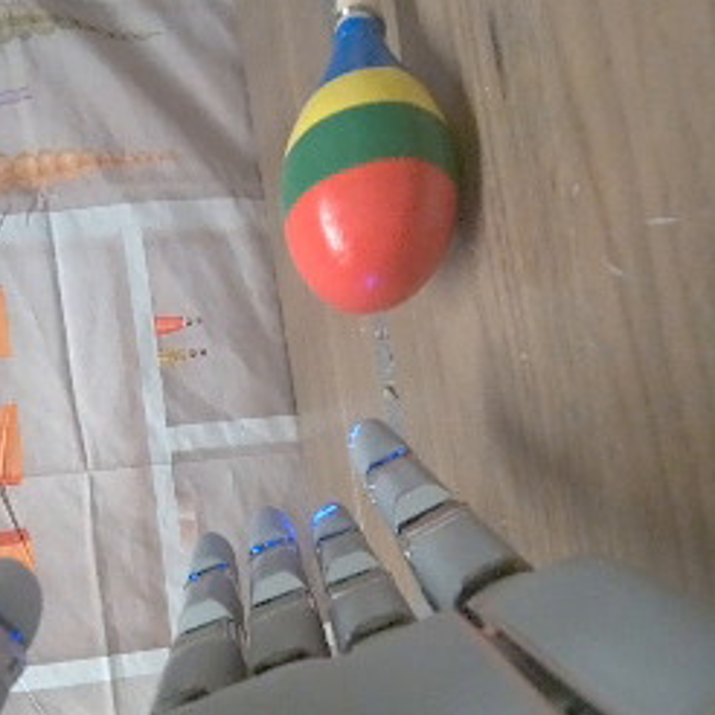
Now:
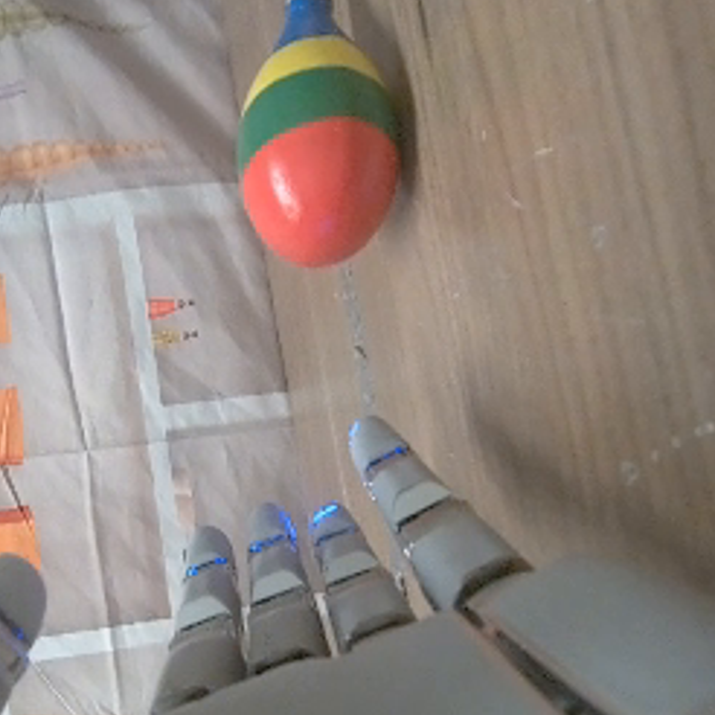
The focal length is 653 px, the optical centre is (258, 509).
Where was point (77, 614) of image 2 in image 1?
[74, 642]
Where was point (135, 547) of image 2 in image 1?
[136, 573]
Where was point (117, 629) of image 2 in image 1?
[116, 657]
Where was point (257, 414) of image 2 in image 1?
[265, 437]
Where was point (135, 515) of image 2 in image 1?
[136, 540]
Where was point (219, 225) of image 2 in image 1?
[229, 241]
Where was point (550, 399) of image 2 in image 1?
[650, 491]
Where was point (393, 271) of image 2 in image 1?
[440, 316]
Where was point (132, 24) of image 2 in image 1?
[143, 30]
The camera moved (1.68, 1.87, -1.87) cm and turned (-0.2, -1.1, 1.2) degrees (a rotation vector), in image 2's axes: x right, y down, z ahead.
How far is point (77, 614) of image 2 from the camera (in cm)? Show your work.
Match in image 1: (74, 642)
Lens distortion: small, but non-square pixels can throw off triangulation
Depth ≈ 54.3 cm
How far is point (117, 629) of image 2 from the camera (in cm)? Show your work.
Match in image 1: (116, 657)
Lens distortion: small, but non-square pixels can throw off triangulation
Depth ≈ 54.6 cm
